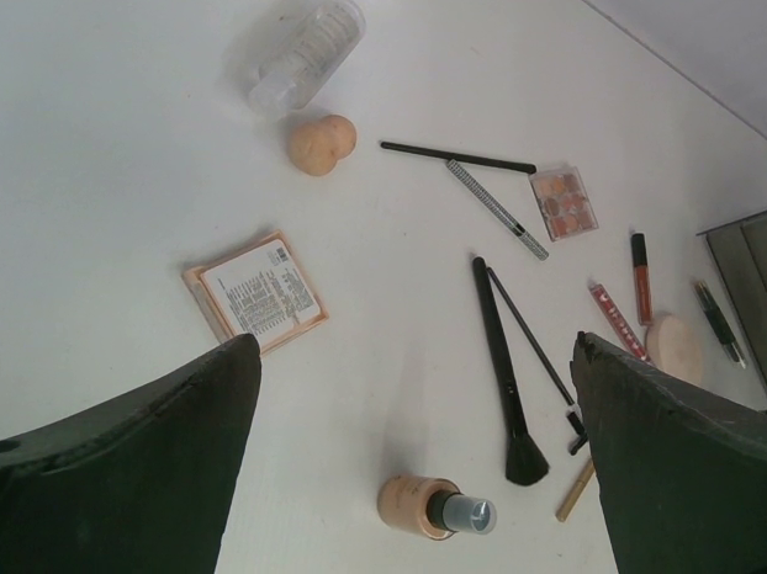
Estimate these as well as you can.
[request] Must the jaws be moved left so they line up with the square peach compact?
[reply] No
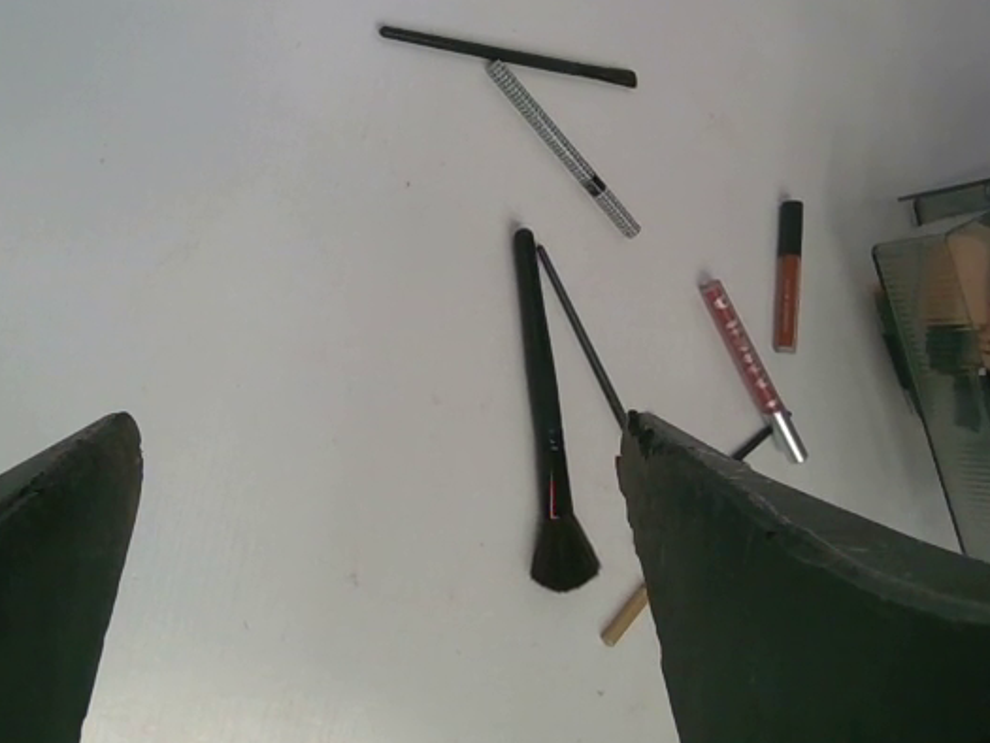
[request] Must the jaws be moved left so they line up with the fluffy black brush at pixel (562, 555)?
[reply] No
